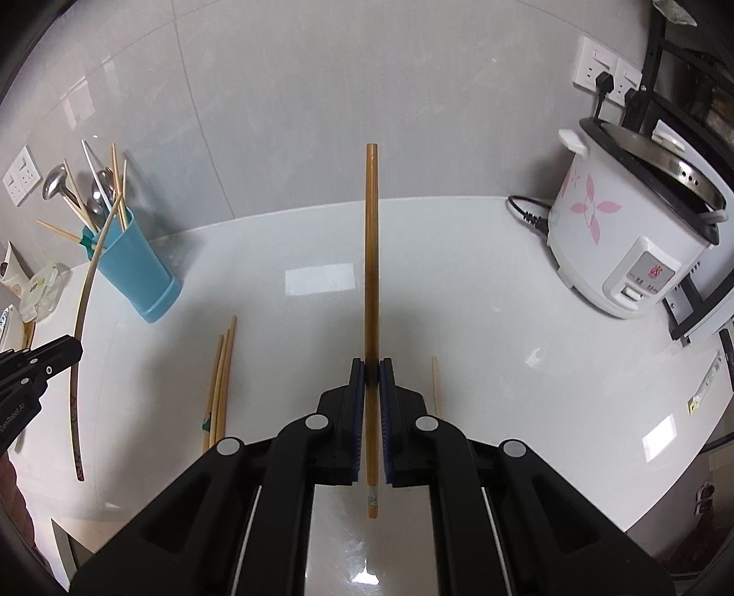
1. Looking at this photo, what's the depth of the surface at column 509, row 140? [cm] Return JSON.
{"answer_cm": 34}
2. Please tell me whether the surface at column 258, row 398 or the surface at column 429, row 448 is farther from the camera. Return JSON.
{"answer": "surface at column 258, row 398"}
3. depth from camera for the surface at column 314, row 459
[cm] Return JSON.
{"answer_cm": 7}
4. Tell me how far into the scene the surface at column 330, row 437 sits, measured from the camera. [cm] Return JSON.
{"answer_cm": 8}
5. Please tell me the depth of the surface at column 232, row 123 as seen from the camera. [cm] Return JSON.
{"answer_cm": 28}
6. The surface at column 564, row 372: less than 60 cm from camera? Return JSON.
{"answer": true}
